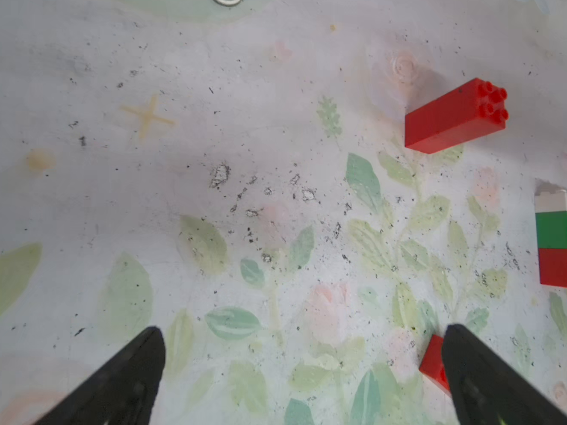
### What's the along-axis gap between the gripper tips and the lime brick, in centimetres?
20.2 cm

